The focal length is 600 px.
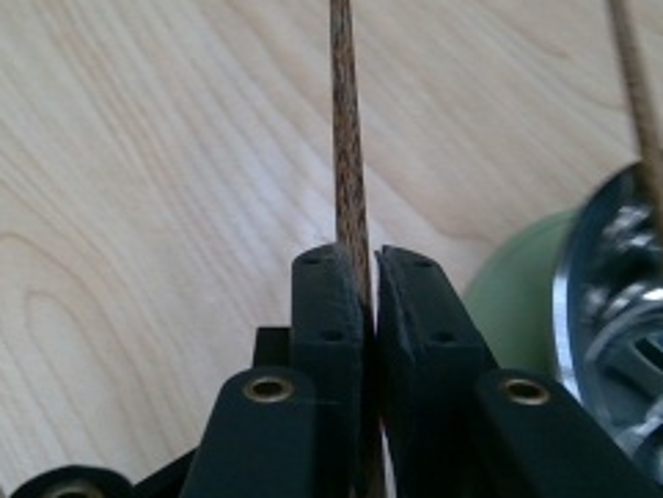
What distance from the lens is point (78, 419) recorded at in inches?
5.77

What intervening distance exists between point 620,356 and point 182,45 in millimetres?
178

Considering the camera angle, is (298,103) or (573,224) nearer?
(573,224)

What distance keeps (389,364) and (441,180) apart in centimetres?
13.2

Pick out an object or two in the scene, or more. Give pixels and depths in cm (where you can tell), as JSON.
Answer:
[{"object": "chopstick", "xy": [345, 125]}, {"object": "pale wooden table", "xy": [72, 155], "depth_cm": 18.7}]

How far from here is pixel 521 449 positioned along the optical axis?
61 mm

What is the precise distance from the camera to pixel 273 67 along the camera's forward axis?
0.223 m

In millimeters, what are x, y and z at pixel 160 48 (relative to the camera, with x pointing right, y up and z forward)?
(-62, 73, 218)

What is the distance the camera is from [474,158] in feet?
0.713

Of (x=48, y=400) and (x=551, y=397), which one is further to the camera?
(x=48, y=400)

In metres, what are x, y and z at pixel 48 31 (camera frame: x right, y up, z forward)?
(-0.101, 0.077, 0.213)

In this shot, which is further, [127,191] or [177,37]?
[177,37]

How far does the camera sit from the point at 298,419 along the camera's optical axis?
0.216ft

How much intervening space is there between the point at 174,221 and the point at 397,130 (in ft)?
0.285

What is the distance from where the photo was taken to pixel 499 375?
7.5 centimetres

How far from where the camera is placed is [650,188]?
15.6 centimetres

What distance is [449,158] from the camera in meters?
0.215

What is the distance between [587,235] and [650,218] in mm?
36
